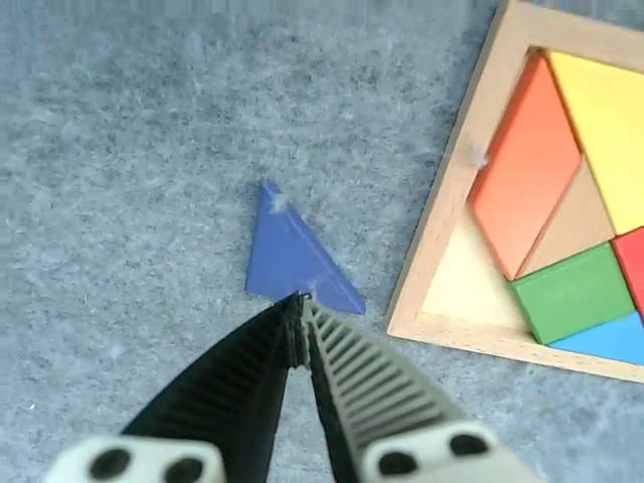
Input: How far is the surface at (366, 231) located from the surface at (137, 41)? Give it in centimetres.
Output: 9.6
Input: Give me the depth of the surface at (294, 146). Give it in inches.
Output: 6.0
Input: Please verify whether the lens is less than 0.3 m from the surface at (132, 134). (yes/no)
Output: yes
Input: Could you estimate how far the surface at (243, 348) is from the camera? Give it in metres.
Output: 0.106
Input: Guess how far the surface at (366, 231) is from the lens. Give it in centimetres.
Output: 16.7
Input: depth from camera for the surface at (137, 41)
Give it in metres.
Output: 0.137
